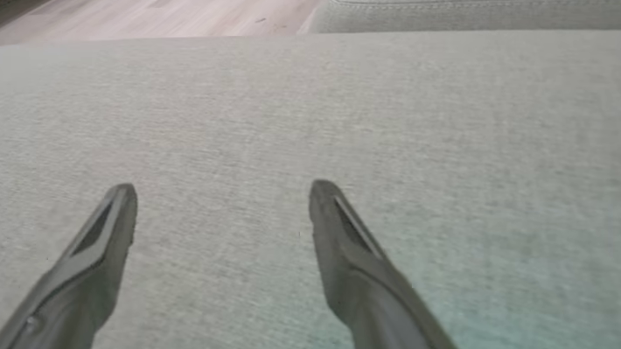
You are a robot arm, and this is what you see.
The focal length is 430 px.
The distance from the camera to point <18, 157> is 201 millimeters.
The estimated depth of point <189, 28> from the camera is 1349 millimeters.
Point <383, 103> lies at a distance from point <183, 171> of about 93 millimeters.
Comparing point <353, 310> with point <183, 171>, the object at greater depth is point <183, 171>.
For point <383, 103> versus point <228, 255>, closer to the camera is point <228, 255>.
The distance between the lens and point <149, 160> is 184 millimeters.
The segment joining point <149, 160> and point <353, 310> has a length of 132 millimeters.
